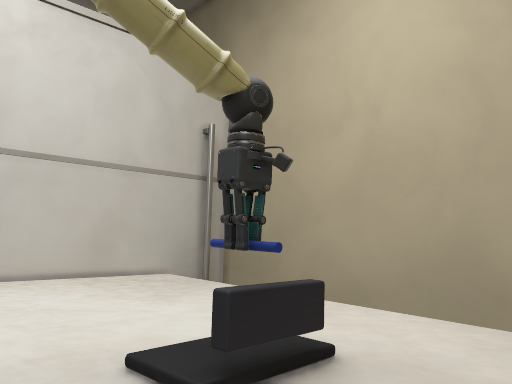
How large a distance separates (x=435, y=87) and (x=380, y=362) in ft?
3.730

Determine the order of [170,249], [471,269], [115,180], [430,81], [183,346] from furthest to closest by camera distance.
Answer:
[170,249] → [115,180] → [430,81] → [471,269] → [183,346]

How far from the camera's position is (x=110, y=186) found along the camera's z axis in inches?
73.81

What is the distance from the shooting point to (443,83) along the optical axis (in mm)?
1504

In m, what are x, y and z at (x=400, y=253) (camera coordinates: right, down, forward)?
(0.530, 0.226, 1.565)

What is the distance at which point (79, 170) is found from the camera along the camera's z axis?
1.785 m

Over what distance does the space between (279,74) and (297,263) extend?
0.924 meters

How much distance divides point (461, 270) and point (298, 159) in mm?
845

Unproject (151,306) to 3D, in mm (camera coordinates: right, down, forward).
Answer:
(-281, 308, 1146)

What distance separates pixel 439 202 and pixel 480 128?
0.276m

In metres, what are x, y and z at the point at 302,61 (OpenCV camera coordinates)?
(0.218, -0.613, 2.002)

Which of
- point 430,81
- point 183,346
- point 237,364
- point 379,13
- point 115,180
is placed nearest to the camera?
point 237,364

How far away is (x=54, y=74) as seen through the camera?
1.733 meters

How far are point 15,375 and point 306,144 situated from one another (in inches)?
60.49

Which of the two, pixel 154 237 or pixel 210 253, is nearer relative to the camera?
pixel 154 237

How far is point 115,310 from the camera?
107.5 cm

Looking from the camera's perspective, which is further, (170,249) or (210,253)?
(210,253)

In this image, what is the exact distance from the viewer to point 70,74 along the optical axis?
1.778 metres

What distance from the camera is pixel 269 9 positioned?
2.202 m

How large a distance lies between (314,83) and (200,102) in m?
0.632

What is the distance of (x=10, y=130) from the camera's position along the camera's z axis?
63.51 inches

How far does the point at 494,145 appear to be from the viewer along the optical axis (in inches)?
53.76

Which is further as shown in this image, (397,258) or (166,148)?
(166,148)
